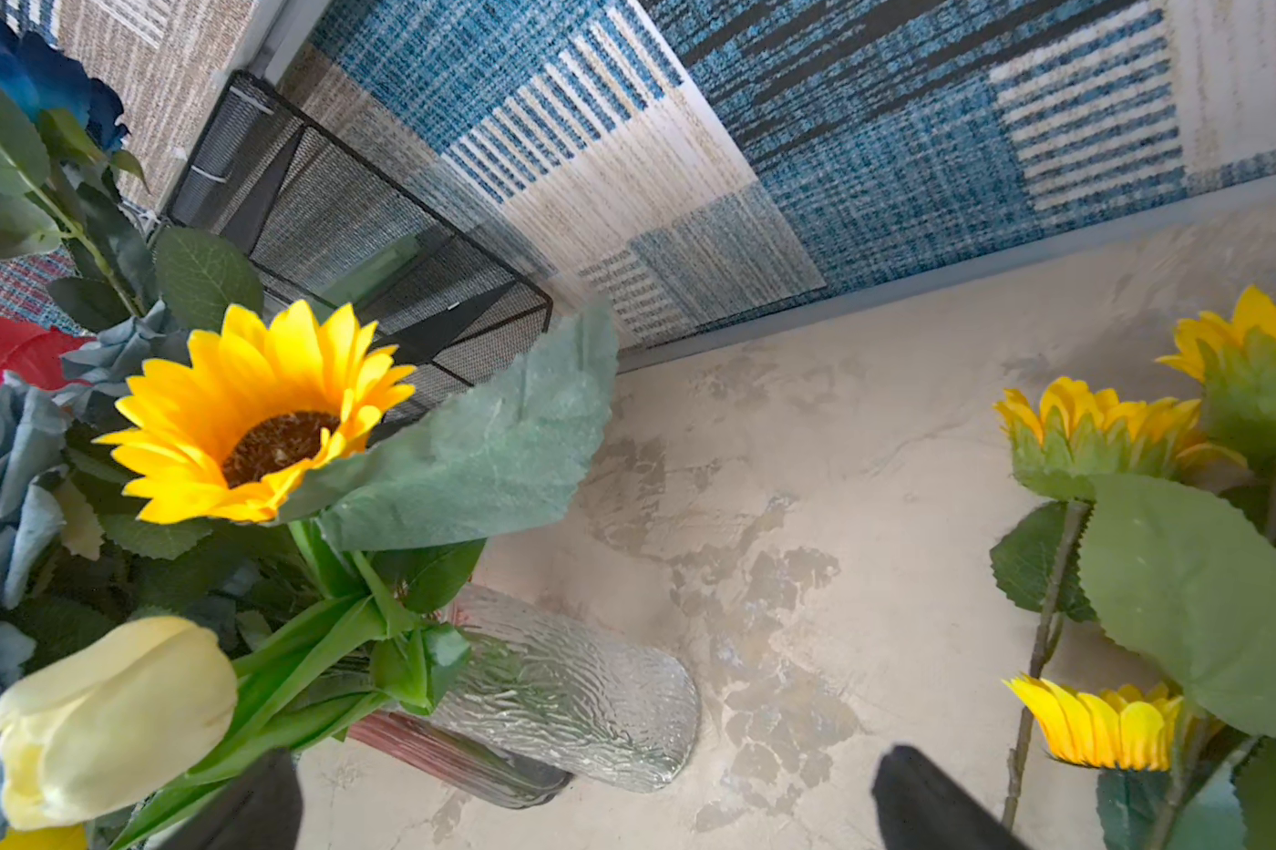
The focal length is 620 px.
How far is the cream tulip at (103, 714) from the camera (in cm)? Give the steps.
Physical size ≈ 3.3 cm
Edges: (72, 655), (147, 795)
Size in the image = sqrt((147 - 72)^2 + (795 - 655)^2) = 159 px
Distance = focal length * physical size / size in the image = 620 * 3.3 / 159 = 12.9 cm
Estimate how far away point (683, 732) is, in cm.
38.6
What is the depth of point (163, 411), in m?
0.152
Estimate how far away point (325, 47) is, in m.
0.441
